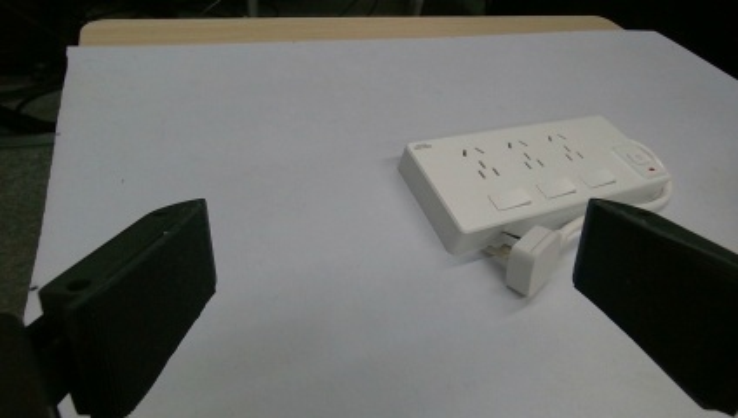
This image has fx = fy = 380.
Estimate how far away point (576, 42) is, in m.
0.516
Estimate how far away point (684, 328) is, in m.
0.069
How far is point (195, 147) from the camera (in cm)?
28.0
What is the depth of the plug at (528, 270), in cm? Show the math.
Real size ≈ 4.2 cm
Edge pixels: (521, 294), (542, 229)
Apparent size = √((542 - 521)² + (294 - 229)²) = 68 px
Depth = focal length · real size / apparent size = 380 · 4.2 / 68 = 23.5 cm
